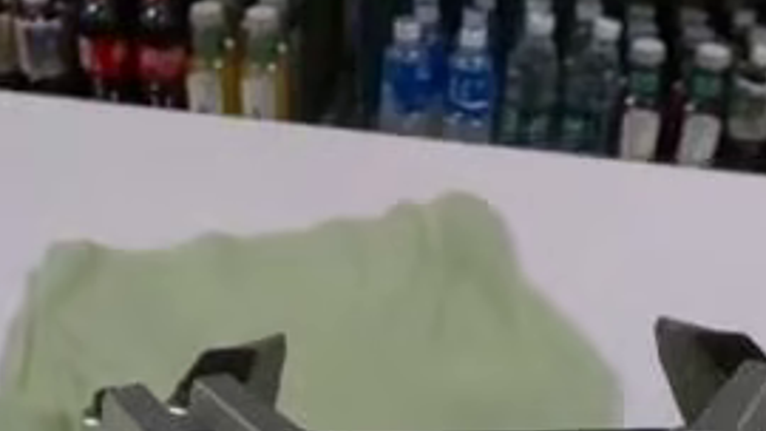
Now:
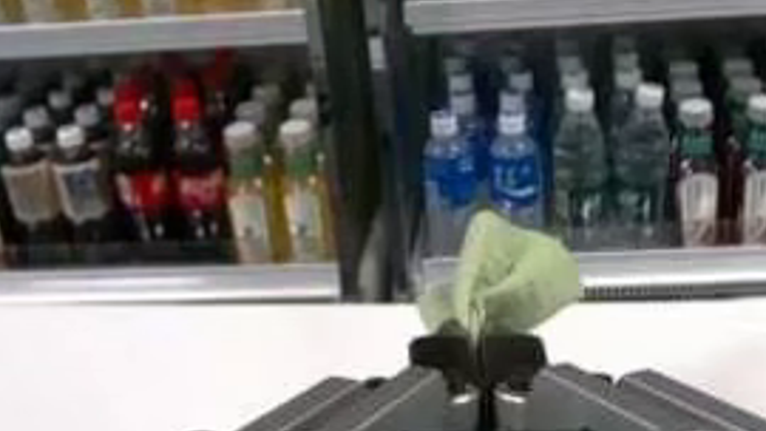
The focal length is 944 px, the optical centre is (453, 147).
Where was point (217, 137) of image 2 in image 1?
[182, 13]
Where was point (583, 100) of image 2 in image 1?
[543, 24]
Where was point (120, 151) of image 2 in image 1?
[84, 14]
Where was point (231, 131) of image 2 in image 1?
[197, 9]
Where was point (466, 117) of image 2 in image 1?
[429, 26]
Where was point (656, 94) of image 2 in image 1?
[613, 28]
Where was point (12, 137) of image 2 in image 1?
out of view
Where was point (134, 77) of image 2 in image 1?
out of view
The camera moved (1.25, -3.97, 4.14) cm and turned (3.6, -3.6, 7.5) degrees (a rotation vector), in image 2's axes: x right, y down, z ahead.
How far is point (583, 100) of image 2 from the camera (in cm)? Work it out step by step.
In image 1: (543, 24)
Lens distortion: small
With the camera's turn undone = (543, 24) rotated by (-3.6, 3.6, -7.5) degrees = (589, 69)
Disparity in y = 69 - 100 = -31 px
Pixels from centre = 69 - 147 = -78 px
Depth = (focal length * move down - pixels from centre * move ahead) / disparity = (944 * (-3.97) - (-78) * 4.14) / (-31) = (-3747.68 - (-322.92)) / (-31) = -3424.76 / (-31) = 110.5 cm
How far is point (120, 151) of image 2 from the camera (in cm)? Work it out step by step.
In image 1: (84, 14)
Lens distortion: small
With the camera's turn undone = (84, 14) rotated by (-3.6, 3.6, -7.5) degrees = (143, 120)
Disparity in y = 120 - 151 = -31 px
Pixels from centre = 120 - 147 = -27 px
Depth = (focal length * move down - pixels from centre * move ahead) / disparity = (944 * (-3.97) - (-27) * 4.14) / (-31) = (-3747.68 - (-111.78)) / (-31) = -3635.9 / (-31) = 117.3 cm
